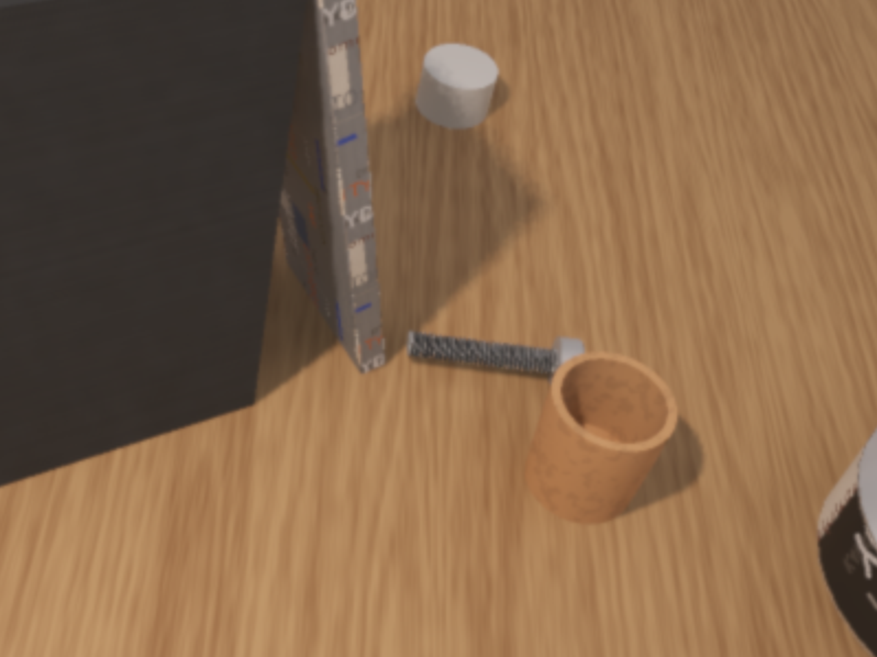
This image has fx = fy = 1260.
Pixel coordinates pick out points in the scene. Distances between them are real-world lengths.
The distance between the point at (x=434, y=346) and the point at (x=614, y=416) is 2.1 in.
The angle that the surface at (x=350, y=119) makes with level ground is 90 deg.
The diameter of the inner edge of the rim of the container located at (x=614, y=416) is 1.1 in.
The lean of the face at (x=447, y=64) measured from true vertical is 90 deg.
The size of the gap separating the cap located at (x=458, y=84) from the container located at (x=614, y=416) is 5.3 in.
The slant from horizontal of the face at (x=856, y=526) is 89 deg.
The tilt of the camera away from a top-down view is 44 deg.
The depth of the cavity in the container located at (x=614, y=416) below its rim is 1.1 in.
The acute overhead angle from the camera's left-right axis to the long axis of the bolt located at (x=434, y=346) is 0 deg.
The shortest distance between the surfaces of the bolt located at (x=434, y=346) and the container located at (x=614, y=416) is 0.5 in.
